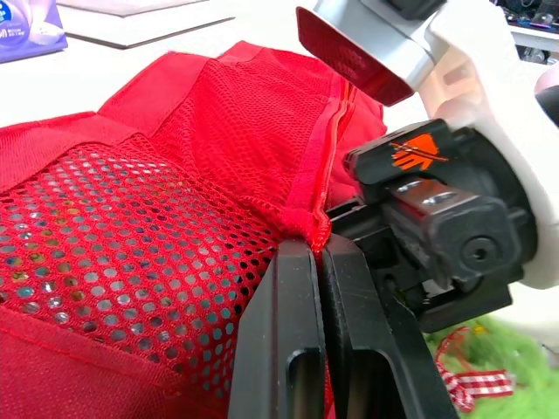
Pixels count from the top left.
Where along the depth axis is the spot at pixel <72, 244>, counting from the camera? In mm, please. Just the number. 89
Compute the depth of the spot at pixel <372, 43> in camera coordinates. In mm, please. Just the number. 80
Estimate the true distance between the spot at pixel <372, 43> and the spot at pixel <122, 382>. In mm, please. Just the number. 96
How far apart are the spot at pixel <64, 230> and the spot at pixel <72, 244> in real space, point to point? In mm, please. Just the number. 6
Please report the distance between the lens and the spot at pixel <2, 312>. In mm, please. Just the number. 75
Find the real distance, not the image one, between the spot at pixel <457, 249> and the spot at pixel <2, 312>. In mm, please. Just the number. 103
